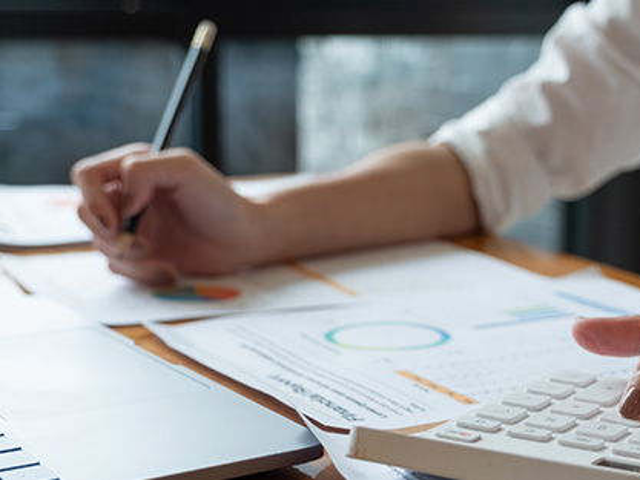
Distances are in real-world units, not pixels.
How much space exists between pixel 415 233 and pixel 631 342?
47cm

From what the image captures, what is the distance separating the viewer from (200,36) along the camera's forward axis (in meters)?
1.08

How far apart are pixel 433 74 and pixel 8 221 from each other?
5.12ft

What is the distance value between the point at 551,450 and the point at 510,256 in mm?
546

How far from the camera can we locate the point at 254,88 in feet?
7.96

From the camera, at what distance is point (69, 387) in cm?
66

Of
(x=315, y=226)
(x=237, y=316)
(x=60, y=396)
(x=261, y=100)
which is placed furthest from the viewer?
(x=261, y=100)

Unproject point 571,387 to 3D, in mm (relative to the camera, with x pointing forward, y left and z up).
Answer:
(588, -123, -72)

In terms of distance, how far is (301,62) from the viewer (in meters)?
2.46

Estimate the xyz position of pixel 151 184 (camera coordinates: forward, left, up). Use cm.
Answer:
(97, 13, 4)

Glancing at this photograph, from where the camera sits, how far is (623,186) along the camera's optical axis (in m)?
2.72

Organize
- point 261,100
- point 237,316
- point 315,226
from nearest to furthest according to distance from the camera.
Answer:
point 237,316, point 315,226, point 261,100

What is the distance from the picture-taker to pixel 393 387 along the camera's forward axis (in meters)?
0.68

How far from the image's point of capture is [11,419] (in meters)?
0.60

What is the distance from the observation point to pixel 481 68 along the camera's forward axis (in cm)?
259

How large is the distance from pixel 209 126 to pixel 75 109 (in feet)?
0.84

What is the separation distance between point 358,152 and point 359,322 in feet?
6.00

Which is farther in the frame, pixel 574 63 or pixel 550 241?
pixel 550 241

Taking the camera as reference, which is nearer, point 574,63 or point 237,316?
point 237,316

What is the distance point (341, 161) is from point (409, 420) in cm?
204

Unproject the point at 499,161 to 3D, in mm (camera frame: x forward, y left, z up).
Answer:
(1122, -166, 73)

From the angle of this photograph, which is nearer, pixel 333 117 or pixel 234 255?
pixel 234 255

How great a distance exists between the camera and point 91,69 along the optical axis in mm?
2313
